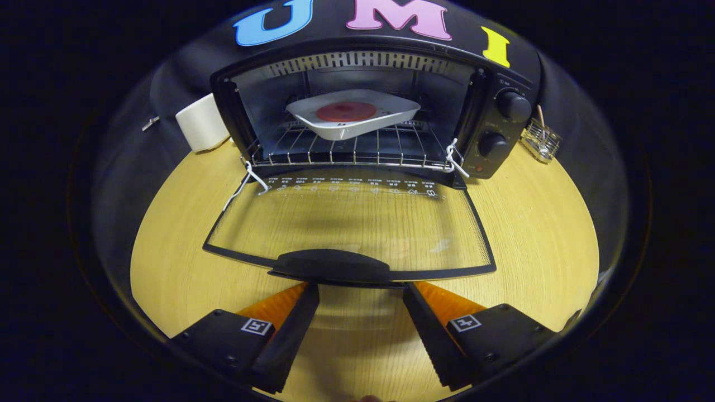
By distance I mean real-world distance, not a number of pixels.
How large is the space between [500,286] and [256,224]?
303 mm

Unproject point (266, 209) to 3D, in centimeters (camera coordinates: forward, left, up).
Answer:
(21.0, 12.1, -0.1)

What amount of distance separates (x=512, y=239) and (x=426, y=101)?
0.272m

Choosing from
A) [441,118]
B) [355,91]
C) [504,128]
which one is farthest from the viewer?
[355,91]

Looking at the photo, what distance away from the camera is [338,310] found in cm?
14.6

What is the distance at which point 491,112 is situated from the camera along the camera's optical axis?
0.121 m

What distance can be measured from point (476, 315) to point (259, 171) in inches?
10.15

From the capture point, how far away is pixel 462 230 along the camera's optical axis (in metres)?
0.188

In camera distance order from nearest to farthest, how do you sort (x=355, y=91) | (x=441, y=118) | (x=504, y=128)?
(x=504, y=128)
(x=441, y=118)
(x=355, y=91)

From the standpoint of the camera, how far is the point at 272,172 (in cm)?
20.9

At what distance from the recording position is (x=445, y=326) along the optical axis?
68mm

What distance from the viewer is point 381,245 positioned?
18.2 cm

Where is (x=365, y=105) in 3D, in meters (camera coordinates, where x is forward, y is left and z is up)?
(0.209, -0.005, 0.159)

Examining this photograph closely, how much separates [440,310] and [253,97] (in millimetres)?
276

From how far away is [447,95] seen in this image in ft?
0.548

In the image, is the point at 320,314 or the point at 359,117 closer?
the point at 320,314

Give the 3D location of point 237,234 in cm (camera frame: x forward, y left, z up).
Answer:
(19.1, 15.8, -3.8)

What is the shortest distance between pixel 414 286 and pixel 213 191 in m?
0.328

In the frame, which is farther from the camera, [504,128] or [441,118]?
[441,118]

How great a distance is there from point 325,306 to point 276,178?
0.646 ft

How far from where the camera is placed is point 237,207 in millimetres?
213

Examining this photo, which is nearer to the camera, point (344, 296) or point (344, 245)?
point (344, 296)

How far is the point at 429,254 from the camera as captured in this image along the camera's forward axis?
17.4 centimetres
